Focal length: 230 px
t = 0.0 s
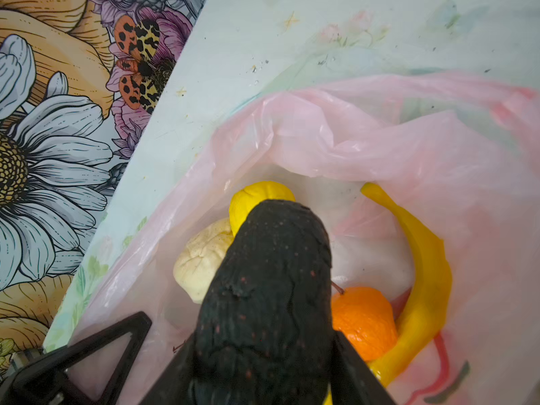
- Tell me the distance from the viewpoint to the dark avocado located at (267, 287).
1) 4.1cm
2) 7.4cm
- 2)
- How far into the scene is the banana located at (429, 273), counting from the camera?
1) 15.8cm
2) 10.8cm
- 1)
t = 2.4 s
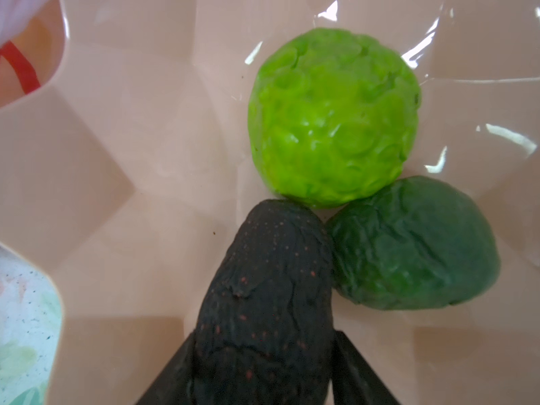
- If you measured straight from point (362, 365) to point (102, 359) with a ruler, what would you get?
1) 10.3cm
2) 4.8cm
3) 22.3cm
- 1)
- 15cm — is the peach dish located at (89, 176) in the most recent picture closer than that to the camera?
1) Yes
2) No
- 1)
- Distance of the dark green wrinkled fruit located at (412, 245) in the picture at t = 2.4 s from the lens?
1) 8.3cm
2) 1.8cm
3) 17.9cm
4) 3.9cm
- 1)
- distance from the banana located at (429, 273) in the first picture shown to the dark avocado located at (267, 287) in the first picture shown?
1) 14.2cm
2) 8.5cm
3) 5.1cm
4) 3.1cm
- 1)
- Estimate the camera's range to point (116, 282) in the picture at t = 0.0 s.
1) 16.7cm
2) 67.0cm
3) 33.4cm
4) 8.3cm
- 1)
